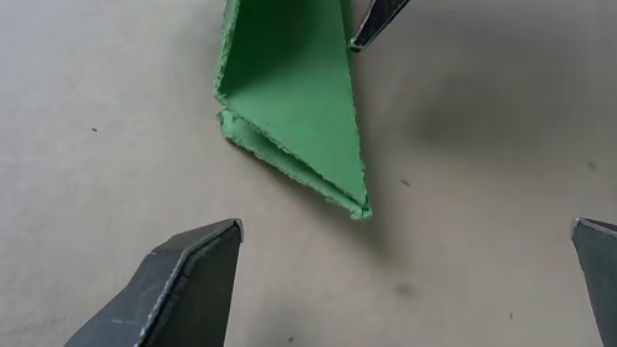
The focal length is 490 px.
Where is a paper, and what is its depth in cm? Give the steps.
Location: (290, 70)
Edge pixels: (216, 71), (350, 60)
Size in pixels = √((350 − 216)² + (71 − 60)²) = 134 px
Actual size ≈ 3.9 cm
Depth = focal length × actual size / size in pixels = 490 × 3.9 / 134 = 14.3 cm
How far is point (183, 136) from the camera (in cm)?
13.7
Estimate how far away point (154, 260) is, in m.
0.073
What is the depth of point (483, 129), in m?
0.167
